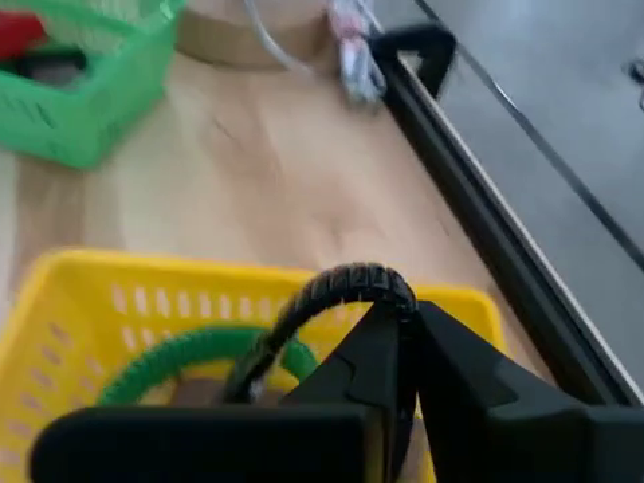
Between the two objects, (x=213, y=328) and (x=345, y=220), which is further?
(x=345, y=220)

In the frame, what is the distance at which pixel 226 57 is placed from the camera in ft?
1.029

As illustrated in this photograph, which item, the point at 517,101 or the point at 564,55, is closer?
the point at 517,101

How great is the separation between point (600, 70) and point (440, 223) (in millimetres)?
3088

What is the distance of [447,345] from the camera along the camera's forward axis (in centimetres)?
7.8

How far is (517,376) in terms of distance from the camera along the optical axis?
65 mm

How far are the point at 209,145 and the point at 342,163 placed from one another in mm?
81

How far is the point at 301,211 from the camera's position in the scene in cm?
24.9

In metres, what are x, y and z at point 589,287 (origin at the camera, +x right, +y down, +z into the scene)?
(0.984, 0.170, 1.512)

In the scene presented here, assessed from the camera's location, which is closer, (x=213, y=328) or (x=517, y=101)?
(x=213, y=328)

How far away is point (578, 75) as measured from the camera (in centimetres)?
251.5

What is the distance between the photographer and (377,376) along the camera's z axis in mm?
67

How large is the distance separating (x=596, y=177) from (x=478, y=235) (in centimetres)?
208.0

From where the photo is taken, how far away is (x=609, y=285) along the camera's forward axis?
1531 millimetres

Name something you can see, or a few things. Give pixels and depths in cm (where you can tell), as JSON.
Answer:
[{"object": "green basket", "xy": [55, 93], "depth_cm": 19.4}, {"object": "black ring", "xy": [342, 285]}, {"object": "black rail", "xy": [498, 230], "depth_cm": 24.3}, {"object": "yellow basket", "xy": [97, 322], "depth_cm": 15.9}]

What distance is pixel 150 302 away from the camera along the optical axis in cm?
16.0

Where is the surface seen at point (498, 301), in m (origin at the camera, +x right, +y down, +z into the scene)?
(0.097, 0.033, 0.231)

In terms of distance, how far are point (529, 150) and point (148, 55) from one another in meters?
2.053
